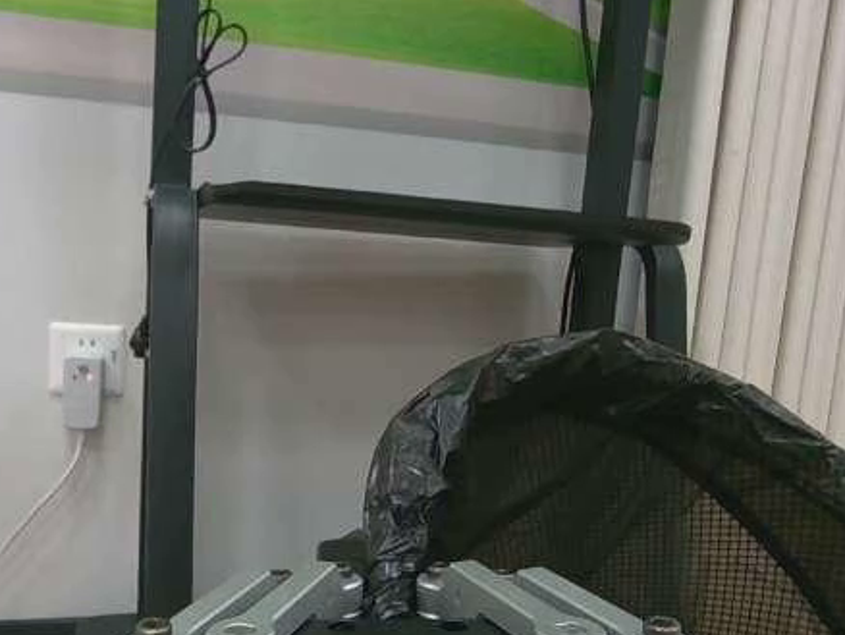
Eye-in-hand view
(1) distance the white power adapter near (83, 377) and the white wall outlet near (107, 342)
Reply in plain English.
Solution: Measured in 3D, the distance from the white power adapter near (83, 377) to the white wall outlet near (107, 342) is 2.1 inches.
